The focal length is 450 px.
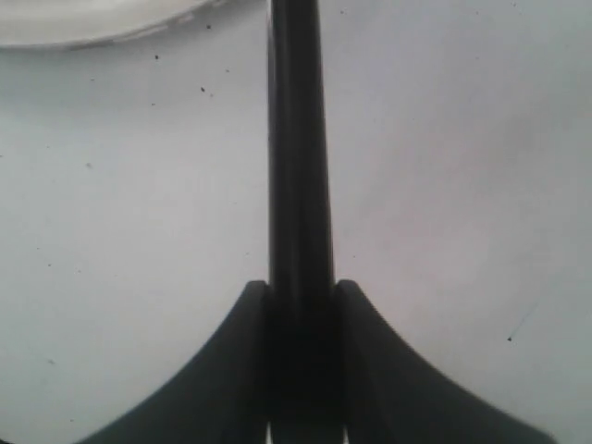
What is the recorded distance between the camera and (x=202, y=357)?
88 millimetres

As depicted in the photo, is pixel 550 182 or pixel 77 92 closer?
pixel 77 92

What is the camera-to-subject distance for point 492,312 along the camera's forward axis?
0.798ft

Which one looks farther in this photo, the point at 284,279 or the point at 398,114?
the point at 398,114

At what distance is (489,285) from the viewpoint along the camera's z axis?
234 mm

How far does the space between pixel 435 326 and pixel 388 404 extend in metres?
0.183

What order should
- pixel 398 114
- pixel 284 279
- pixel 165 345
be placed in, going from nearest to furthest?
pixel 284 279, pixel 398 114, pixel 165 345

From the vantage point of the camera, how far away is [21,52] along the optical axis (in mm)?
151

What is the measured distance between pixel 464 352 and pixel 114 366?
0.593 ft

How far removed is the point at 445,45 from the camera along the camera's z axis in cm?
17.6

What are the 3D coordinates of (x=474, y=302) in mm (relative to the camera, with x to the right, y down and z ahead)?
(93, 51, 237)

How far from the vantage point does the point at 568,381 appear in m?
0.284

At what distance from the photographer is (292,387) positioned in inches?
3.93

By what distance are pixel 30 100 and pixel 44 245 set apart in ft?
0.187

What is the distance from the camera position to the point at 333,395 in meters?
0.100

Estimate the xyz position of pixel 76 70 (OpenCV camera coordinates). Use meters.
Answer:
(-0.074, -0.045, 0.156)

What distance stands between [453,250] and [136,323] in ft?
0.493

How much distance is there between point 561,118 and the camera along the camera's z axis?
201mm

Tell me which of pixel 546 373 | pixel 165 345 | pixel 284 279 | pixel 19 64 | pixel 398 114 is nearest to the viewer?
pixel 284 279

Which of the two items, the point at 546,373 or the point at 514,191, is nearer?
the point at 514,191

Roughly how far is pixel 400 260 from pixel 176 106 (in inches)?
4.81

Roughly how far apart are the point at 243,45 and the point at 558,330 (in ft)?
0.762

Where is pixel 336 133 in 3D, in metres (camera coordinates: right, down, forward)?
(0.016, -0.028, 0.183)
